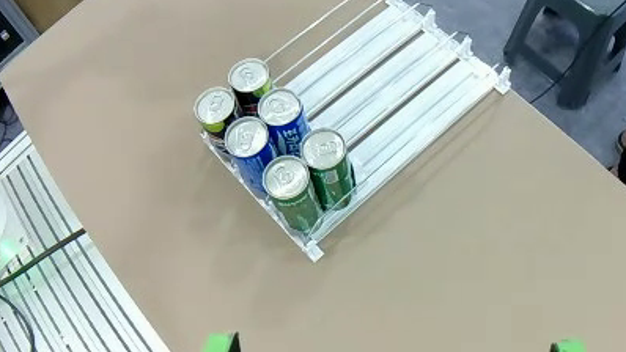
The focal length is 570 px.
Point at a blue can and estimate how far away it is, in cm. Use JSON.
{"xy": [247, 139], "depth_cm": 62.4}
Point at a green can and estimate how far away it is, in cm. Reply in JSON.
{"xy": [324, 148], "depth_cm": 61.9}
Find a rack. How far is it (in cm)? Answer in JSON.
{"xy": [397, 80], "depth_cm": 80.8}
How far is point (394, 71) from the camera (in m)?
0.81
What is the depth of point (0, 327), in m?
0.82
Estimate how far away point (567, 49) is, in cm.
188.4
